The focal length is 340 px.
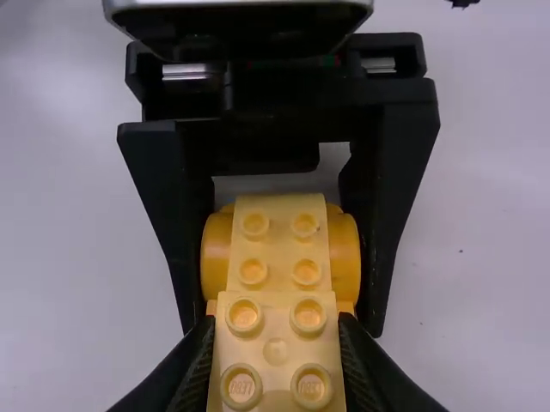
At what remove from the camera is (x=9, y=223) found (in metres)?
0.17

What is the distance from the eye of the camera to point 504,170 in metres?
0.18

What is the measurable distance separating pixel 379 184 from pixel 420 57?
4.7 cm

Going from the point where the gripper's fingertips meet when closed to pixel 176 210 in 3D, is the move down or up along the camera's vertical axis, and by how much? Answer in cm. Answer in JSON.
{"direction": "up", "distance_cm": 3.5}

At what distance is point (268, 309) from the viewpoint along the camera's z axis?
0.306 feet

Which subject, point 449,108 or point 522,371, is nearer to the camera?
point 522,371

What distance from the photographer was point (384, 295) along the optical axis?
0.12m

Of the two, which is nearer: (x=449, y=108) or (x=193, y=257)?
(x=193, y=257)

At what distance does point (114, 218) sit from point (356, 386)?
0.14 metres

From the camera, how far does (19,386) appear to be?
12.6 cm

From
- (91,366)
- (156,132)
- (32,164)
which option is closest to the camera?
(156,132)

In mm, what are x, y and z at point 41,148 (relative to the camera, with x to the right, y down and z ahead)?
(-141, -37, 201)

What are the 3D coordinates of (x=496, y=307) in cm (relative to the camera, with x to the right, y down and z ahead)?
(8.9, 4.0, 13.5)

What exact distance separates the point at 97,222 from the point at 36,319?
1.95 inches

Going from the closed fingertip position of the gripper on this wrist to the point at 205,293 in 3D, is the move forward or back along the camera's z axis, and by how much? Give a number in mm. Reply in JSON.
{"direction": "forward", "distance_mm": 21}

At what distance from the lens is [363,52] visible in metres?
0.11

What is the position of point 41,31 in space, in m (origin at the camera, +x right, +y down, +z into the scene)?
(-0.199, -0.152, 0.283)

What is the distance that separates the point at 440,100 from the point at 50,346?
24.3 centimetres

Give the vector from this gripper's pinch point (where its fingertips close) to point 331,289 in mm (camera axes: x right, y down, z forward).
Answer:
(16, -11, 7)

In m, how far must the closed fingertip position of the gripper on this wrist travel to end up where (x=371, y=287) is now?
0.04

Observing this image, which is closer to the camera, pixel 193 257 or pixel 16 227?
pixel 193 257

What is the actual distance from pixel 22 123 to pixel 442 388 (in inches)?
10.64

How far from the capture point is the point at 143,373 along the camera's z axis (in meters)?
0.13

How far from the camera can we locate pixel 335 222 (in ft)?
0.39

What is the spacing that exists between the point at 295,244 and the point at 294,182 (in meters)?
0.07

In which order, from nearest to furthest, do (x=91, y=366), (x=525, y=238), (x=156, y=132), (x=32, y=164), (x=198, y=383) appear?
(x=198, y=383) < (x=156, y=132) < (x=91, y=366) < (x=525, y=238) < (x=32, y=164)

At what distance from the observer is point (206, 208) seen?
134 millimetres
